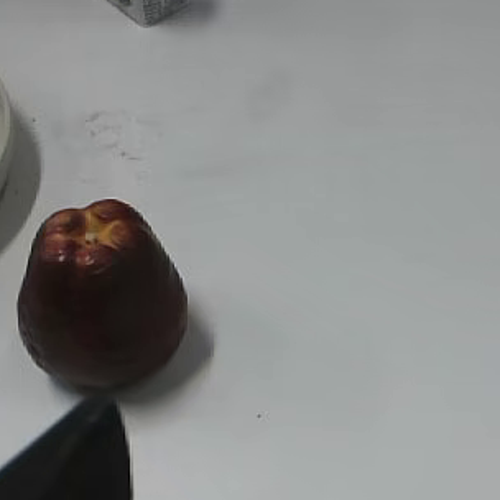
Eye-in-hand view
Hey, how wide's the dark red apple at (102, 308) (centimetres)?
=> Looks like 6.9 centimetres.
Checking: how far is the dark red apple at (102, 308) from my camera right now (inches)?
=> 13.0 inches or so.
